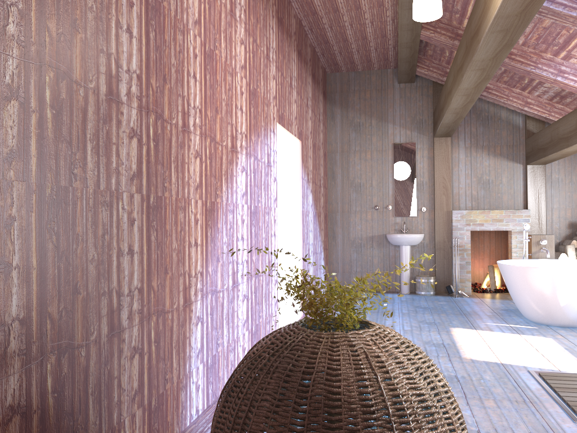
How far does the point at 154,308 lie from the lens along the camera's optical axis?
2.47m

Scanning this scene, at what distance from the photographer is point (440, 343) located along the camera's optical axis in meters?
4.69

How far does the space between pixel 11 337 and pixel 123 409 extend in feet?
2.58

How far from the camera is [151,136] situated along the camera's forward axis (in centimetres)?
246

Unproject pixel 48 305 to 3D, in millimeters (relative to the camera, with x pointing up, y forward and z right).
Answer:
(-308, 1724, -829)

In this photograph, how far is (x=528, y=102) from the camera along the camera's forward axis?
7.07m

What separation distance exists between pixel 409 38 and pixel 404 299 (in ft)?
11.8

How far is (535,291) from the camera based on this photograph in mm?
5296

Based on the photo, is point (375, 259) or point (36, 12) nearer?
point (36, 12)

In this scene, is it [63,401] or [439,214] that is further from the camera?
[439,214]

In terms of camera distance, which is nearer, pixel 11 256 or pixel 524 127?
pixel 11 256

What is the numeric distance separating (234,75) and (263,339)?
7.68 ft

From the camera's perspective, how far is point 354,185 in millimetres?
8265

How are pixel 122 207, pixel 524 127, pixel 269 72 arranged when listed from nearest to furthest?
pixel 122 207 → pixel 269 72 → pixel 524 127

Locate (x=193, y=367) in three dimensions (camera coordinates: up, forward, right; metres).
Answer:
(-0.88, 2.93, -0.56)

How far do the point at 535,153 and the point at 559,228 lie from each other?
1312mm

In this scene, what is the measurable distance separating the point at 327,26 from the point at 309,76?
2.26ft

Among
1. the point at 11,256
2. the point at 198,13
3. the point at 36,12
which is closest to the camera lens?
the point at 11,256

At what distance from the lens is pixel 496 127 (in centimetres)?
782

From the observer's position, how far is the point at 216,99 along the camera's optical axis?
11.0ft

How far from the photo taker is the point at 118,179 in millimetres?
2165

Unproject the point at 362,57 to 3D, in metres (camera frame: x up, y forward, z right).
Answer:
(2.41, 7.57, 1.12)

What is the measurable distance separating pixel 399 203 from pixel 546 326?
10.5 feet
